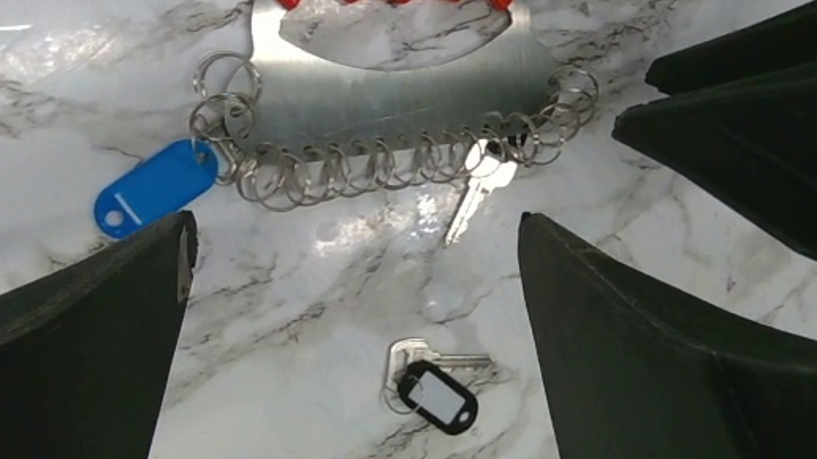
**Question:** Find the true width of the black-tagged key @ (x=428, y=388).
(A) 0.4 inches (B) 0.8 inches
**Answer:** (B)

